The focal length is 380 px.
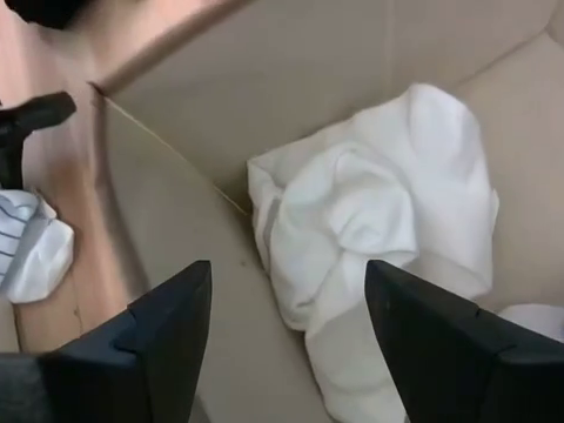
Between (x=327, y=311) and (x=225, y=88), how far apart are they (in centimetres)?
12.7

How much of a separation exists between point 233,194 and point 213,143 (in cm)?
6.2

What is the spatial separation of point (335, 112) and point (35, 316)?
1.007ft

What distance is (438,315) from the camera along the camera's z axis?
75mm

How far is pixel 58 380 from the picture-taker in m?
0.04

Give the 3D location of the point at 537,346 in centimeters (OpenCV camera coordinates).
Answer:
(4.1, 2.2, 6.4)

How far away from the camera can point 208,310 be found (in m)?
0.10

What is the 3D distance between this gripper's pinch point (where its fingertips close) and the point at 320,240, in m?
0.12

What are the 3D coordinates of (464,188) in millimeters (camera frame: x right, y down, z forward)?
(100, -13, 216)

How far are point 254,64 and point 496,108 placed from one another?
8.58 inches

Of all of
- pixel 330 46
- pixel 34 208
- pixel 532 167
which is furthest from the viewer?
pixel 34 208

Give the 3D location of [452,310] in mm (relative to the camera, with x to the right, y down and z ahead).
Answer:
(33, 19, 77)

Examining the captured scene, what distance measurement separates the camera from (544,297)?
0.26 m

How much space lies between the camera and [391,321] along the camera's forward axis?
9.1 centimetres

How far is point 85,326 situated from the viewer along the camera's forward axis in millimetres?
313

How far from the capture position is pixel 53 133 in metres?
0.38

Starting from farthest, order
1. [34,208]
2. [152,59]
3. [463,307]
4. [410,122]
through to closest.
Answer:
1. [34,208]
2. [410,122]
3. [152,59]
4. [463,307]

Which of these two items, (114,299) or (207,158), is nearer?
(207,158)

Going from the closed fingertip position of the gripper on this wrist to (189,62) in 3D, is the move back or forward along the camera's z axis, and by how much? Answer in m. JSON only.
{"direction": "forward", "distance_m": 0.039}

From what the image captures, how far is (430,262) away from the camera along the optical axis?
215 mm

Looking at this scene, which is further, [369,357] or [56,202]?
[56,202]

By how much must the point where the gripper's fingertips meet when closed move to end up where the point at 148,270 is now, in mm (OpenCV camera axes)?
(-46, 0, 14)

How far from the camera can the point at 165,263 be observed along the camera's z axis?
13.5cm

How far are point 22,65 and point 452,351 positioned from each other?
51.6cm

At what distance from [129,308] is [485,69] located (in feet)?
1.07

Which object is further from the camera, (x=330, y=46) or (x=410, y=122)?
(x=410, y=122)

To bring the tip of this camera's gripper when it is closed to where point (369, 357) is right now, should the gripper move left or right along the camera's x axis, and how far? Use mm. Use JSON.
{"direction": "right", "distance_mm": 43}
